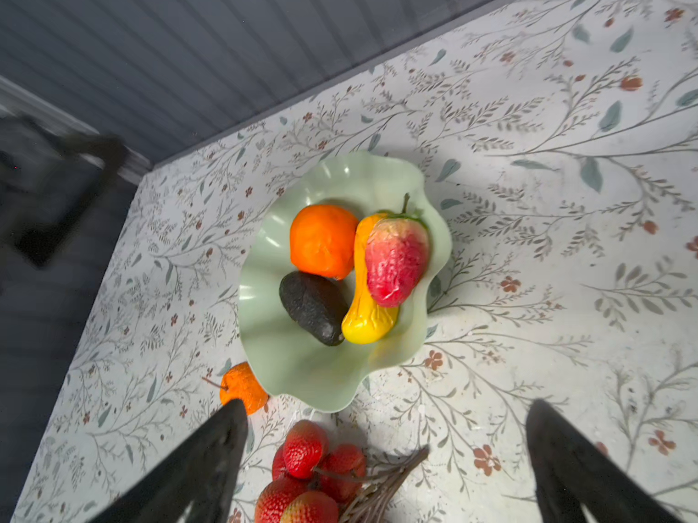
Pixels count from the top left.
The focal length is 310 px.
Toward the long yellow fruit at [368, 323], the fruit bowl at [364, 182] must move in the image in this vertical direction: down.
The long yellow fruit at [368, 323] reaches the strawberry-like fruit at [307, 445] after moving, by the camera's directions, 4.6 centimetres left, 8.4 centimetres down and 2.3 centimetres back.
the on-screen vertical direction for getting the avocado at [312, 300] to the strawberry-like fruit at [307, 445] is down
